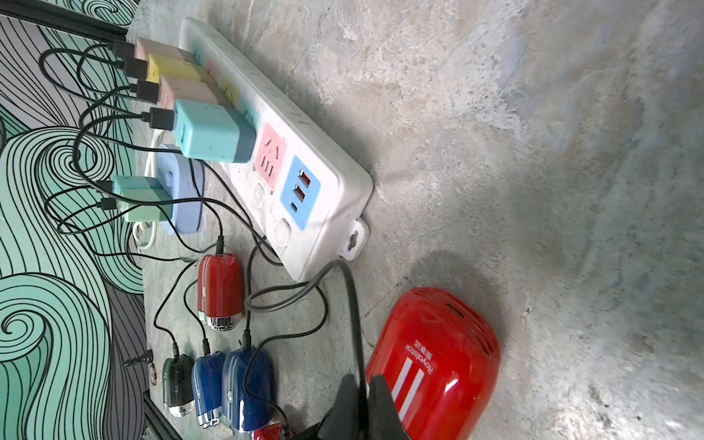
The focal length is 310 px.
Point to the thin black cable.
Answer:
(352, 306)

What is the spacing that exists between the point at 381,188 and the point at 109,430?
0.79 meters

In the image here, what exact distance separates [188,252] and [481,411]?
1.303ft

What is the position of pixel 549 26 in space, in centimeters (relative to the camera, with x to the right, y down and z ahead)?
(8.0, -7.4, 12.3)

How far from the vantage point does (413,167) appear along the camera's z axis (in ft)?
0.55

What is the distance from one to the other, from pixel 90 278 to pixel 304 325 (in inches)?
24.50

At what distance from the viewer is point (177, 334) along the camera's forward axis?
1.563 feet

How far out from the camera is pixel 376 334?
0.19m

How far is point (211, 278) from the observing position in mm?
304

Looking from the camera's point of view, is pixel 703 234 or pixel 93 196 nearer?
pixel 703 234

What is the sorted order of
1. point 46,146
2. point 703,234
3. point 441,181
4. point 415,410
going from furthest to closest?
point 46,146
point 441,181
point 415,410
point 703,234

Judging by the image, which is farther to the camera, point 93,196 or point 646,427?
point 93,196

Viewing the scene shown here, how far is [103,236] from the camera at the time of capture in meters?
0.64

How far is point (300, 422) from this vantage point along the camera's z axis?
0.811 ft

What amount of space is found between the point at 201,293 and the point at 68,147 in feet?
1.79

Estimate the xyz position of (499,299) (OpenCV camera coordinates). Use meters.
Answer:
(0.067, 0.034, 0.139)

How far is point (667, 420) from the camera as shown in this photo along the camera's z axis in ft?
0.34

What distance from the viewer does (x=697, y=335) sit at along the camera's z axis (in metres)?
0.10
